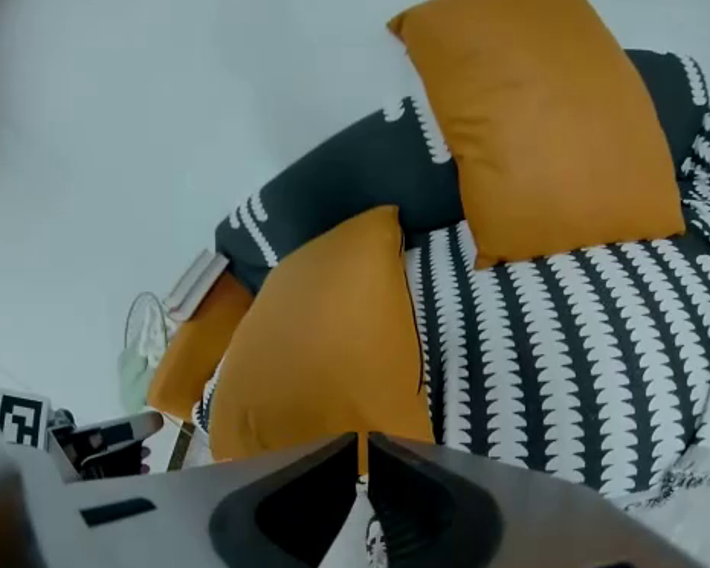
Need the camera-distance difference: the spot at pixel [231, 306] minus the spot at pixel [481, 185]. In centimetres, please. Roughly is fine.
The spot at pixel [231, 306] is farther by 49 cm.
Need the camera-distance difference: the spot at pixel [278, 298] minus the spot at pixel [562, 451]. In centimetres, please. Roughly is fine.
The spot at pixel [278, 298] is farther by 29 cm.
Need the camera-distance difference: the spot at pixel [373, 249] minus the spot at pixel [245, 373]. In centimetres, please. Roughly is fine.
The spot at pixel [373, 249] is farther by 7 cm.
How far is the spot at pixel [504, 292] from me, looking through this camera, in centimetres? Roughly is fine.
The camera is 31 cm from the spot at pixel [504, 292].
